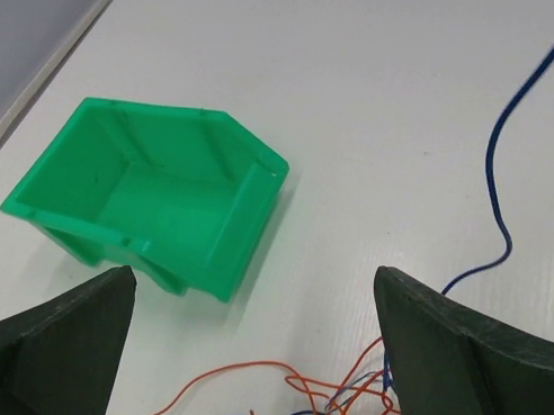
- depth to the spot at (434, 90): 39 cm
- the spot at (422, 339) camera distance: 11 cm
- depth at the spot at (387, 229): 32 cm
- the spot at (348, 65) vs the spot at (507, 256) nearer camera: the spot at (507, 256)
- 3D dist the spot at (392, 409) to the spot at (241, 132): 21 cm
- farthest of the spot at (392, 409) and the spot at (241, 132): the spot at (241, 132)
